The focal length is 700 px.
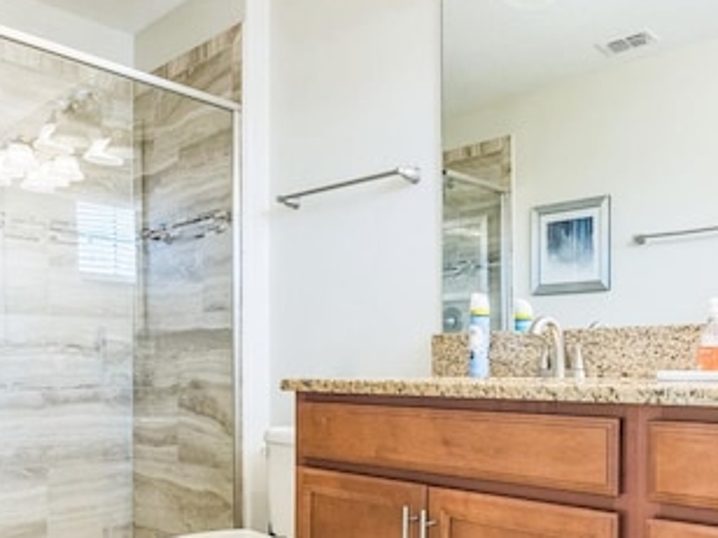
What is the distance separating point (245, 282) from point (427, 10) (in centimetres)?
115

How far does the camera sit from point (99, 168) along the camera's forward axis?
10.1 feet

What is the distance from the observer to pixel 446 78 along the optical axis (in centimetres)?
213

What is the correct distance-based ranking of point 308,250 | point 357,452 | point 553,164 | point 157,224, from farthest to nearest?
1. point 157,224
2. point 308,250
3. point 553,164
4. point 357,452

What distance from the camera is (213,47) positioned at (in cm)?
299

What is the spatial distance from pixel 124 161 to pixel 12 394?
98 cm

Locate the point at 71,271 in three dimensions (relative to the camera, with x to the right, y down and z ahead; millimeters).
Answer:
(-1069, 32, 3010)

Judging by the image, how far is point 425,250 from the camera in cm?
212

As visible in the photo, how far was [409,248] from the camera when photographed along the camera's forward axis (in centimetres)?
217

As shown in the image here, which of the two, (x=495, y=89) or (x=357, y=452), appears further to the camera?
(x=495, y=89)

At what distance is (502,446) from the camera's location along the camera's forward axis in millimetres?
1182

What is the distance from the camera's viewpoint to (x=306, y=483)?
1596 mm

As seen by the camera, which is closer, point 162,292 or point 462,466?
point 462,466

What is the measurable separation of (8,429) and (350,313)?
139cm

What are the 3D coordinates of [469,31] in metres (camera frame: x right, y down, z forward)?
(0.33, -0.68, 2.09)

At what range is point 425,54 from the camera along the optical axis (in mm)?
2200

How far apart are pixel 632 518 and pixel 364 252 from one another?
1.46 metres

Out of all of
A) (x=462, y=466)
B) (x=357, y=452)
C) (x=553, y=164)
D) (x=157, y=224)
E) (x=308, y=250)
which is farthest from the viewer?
(x=157, y=224)

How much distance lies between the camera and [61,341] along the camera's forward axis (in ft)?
9.68

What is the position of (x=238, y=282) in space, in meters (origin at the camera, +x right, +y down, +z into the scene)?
(-0.41, 0.06, 2.72)

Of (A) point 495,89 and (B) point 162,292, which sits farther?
(B) point 162,292

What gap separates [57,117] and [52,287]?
629mm

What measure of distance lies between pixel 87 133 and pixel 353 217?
4.07ft
